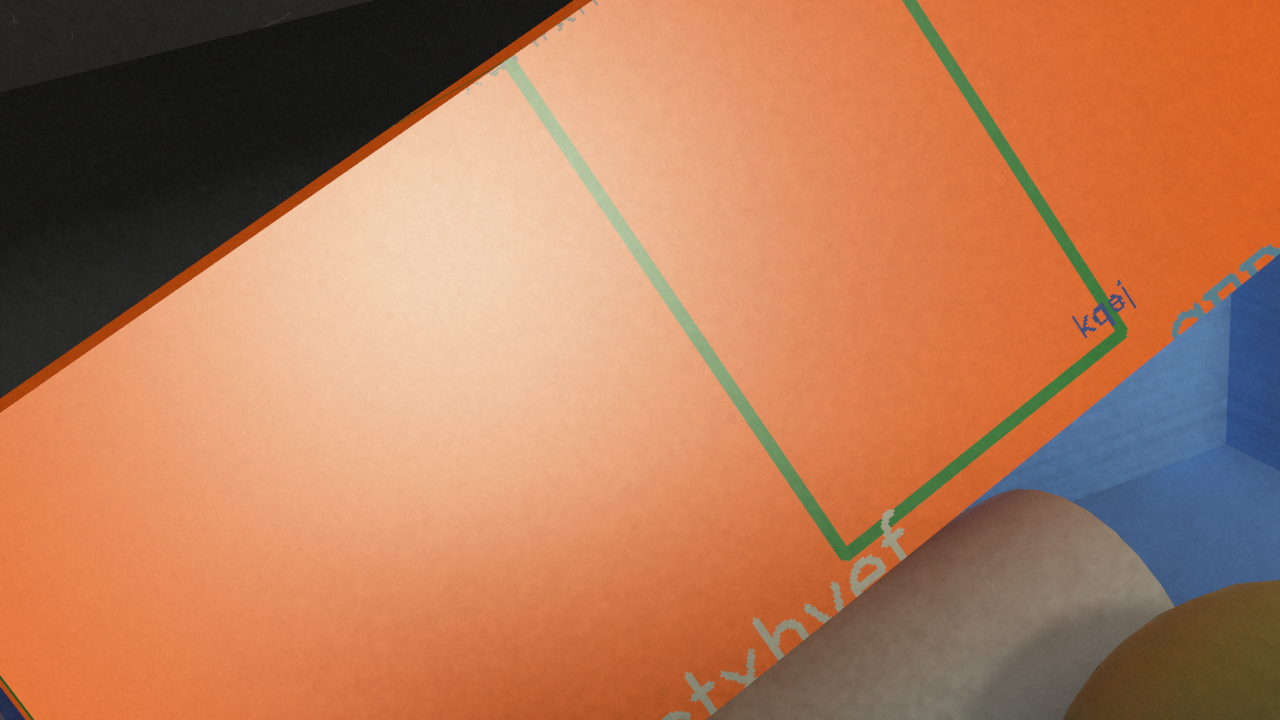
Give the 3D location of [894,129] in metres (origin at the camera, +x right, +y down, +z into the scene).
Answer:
(0.033, -0.030, 0.293)

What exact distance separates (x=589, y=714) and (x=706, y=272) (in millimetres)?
57

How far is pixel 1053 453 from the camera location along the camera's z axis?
47.1 centimetres

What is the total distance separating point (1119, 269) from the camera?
0.994 ft

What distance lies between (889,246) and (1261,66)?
61 millimetres

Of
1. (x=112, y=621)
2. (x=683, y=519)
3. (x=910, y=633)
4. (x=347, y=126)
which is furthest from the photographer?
(x=347, y=126)

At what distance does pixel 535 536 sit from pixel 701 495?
0.072ft

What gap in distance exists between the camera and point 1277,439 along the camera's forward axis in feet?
1.581

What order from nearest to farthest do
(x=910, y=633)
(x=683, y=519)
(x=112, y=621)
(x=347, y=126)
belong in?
1. (x=112, y=621)
2. (x=683, y=519)
3. (x=910, y=633)
4. (x=347, y=126)

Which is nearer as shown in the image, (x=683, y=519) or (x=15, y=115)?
(x=683, y=519)

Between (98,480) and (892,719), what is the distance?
114mm

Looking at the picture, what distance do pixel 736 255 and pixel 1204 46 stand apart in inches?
2.88

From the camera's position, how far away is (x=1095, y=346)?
0.302 metres

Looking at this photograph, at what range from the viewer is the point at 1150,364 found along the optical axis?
0.477m

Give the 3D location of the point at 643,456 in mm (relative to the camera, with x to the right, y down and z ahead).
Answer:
(0, 12, 283)

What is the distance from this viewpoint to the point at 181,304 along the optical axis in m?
0.266

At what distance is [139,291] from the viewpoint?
633 mm

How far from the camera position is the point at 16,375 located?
58.7cm

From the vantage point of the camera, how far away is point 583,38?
28.1cm

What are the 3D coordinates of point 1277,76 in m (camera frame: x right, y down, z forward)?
(0.087, -0.039, 0.311)

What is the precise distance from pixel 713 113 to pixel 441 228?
38 millimetres

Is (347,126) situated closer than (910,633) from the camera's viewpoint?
No
